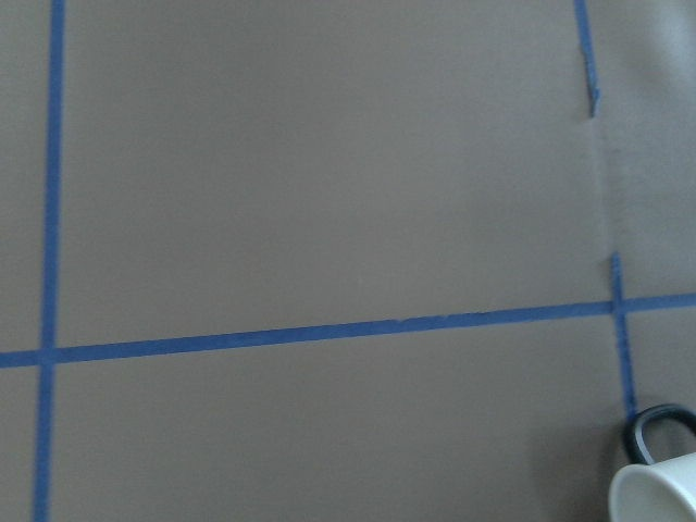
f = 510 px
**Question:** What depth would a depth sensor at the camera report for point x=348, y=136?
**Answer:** Relative to the camera, point x=348, y=136 sits at a depth of 15.0 inches.

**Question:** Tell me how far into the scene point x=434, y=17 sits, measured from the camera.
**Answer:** Point x=434, y=17 is at a depth of 15.8 inches.

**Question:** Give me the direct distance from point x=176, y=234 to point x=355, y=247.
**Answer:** The distance separating point x=176, y=234 and point x=355, y=247 is roughly 5.0 inches.

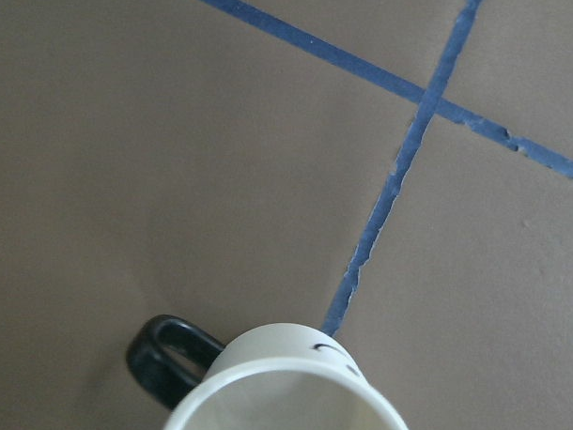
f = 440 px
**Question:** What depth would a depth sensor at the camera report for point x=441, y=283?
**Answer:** Relative to the camera, point x=441, y=283 sits at a depth of 10.5 inches.

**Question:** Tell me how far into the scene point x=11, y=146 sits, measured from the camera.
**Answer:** Point x=11, y=146 is at a depth of 9.9 inches.

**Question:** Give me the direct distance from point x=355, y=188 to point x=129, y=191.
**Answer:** The distance separating point x=355, y=188 and point x=129, y=191 is roughly 5.3 inches.

